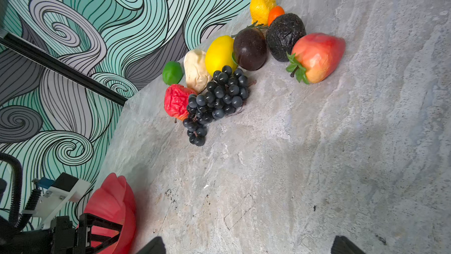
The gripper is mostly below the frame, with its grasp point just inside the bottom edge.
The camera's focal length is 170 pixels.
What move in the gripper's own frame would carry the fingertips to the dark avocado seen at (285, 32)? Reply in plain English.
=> It's 55 mm to the right, 120 mm up and 228 mm forward.
